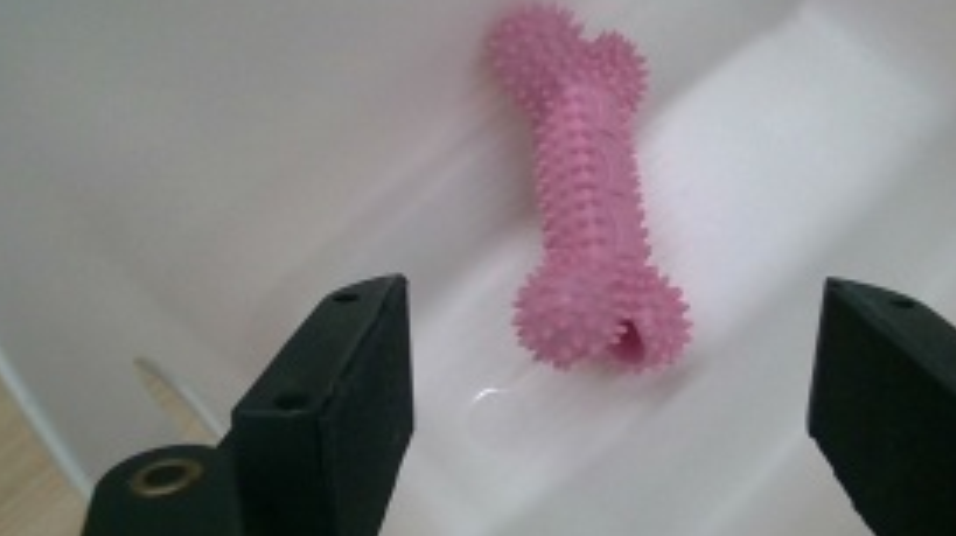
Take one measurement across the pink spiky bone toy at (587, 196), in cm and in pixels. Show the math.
Real size ≈ 11.4 cm
Edge pixels: (566, 10), (607, 365)
Size in the image = √((607 − 566)² + (365 − 10)²) = 357 px
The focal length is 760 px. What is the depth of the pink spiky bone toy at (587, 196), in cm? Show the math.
Depth = focal length × real size ÷ size in the image = 760 × 11.4 ÷ 357 = 24.3 cm
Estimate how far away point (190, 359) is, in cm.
18.5
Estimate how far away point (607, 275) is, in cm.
21.7
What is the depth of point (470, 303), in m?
0.255
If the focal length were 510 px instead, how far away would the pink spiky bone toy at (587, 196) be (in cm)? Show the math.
Depth = focal length × real size ÷ size in the image = 510 × 11.4 ÷ 357 = 16.3 cm
